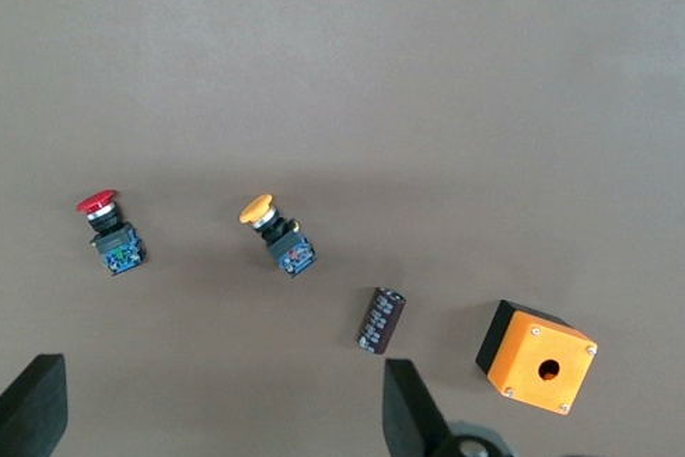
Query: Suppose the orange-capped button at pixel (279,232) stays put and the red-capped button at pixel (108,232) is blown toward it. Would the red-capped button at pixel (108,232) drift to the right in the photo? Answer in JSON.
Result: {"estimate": "yes"}
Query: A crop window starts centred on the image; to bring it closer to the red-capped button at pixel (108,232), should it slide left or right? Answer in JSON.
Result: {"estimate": "left"}
